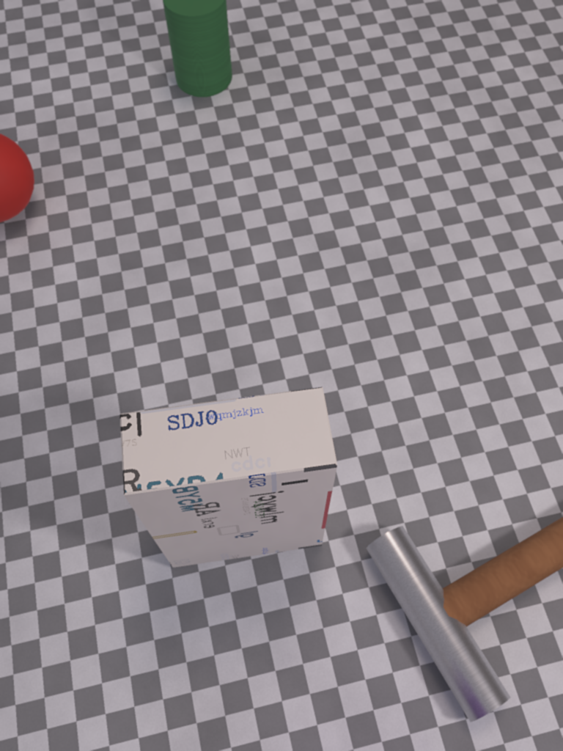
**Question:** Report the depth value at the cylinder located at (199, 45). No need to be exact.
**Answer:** 59 cm

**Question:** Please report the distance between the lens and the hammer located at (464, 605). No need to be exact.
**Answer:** 42 cm

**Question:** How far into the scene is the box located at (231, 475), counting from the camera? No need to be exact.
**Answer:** 32 cm

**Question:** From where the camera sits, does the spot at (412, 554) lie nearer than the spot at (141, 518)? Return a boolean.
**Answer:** False

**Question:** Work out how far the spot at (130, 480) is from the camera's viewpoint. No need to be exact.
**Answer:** 32 cm

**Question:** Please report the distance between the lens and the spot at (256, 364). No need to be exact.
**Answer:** 52 cm

